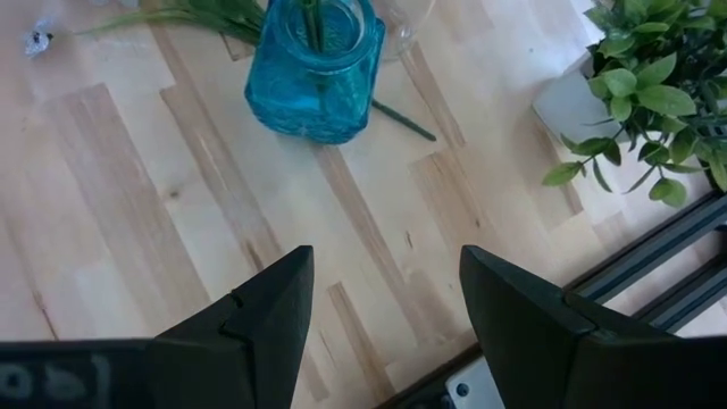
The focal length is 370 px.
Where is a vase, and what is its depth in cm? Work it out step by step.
Location: (309, 90)
Opposite edges: (255, 54), (375, 77)
Apparent size = sqrt((375 - 255)**2 + (77 - 54)**2) = 122 px
Physical size ~ 6.5 cm
Depth = focal length * physical size / apparent size = 370 * 6.5 / 122 = 19.7 cm
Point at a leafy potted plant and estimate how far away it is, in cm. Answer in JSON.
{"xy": [657, 83], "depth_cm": 20.9}
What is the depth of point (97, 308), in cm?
24.7
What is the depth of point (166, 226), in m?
0.260
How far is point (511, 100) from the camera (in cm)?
32.2
